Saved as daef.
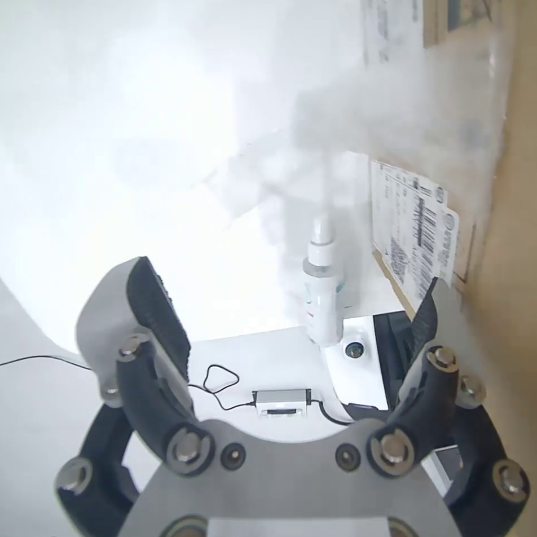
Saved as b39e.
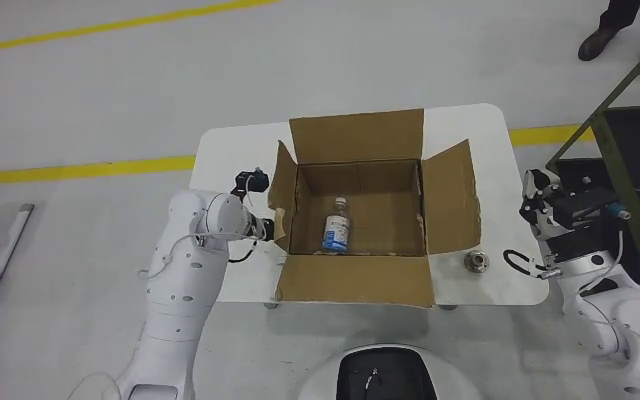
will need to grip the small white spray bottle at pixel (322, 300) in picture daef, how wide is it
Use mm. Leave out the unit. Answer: 37
